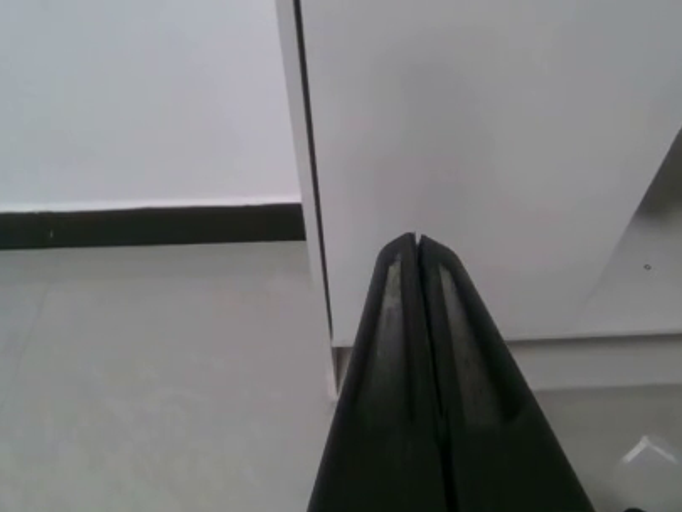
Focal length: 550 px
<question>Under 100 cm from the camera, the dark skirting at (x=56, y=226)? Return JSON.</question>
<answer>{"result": true}</answer>
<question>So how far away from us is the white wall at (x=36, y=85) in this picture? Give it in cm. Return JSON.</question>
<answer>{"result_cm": 58.4}</answer>
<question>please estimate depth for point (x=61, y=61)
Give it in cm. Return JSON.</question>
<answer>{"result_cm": 56.6}</answer>
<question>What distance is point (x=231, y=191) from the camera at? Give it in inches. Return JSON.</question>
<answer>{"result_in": 27.1}</answer>
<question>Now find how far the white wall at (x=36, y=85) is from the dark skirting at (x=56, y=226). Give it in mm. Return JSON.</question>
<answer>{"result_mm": 190}</answer>
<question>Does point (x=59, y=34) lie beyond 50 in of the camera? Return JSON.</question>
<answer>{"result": false}</answer>
